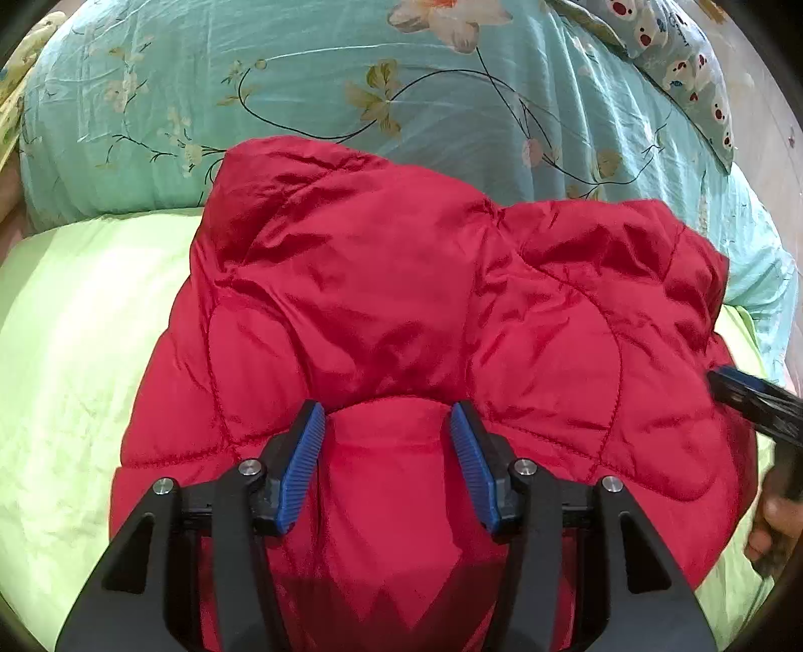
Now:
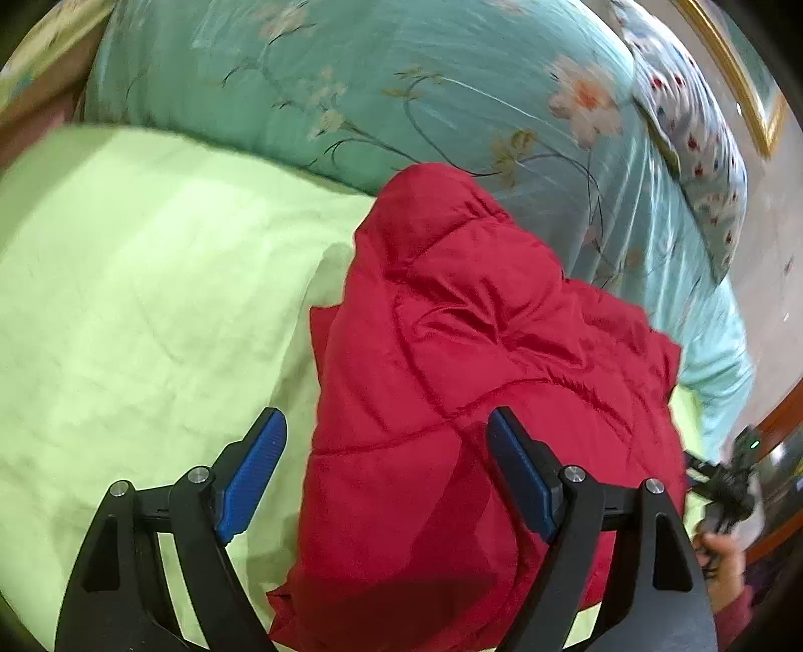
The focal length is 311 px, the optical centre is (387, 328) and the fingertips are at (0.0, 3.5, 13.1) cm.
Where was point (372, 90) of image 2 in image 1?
[210, 107]
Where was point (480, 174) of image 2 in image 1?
[352, 134]
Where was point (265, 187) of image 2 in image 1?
[158, 238]
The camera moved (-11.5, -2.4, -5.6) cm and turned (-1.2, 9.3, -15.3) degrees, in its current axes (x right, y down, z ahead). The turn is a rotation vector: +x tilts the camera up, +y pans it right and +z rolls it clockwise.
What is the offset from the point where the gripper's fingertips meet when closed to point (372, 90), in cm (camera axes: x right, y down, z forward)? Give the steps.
Match in image 1: (210, 107)
Lens distortion: too large to triangulate
Estimated depth ≈ 22.0 cm
Right of the camera ≈ -1.3 cm
Down from the camera ≈ -21.5 cm
Offset = (right, down, depth) − fingertips = (-1.3, -21.5, 22.0) − (0.0, 3.5, 13.1) = (-1.3, -25.0, 8.9) cm
Between the fingers? no
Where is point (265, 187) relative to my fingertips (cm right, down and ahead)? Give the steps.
Match in image 1: (158, 238)
Lens distortion: too large to triangulate
Estimated depth ≈ 25.3 cm
Right of the camera ≈ -11.4 cm
Down from the camera ≈ -13.1 cm
Offset = (right, down, depth) − fingertips = (-11.4, -13.1, 25.3) − (0.0, 3.5, 13.1) = (-11.4, -16.6, 12.2) cm
Between the fingers? no
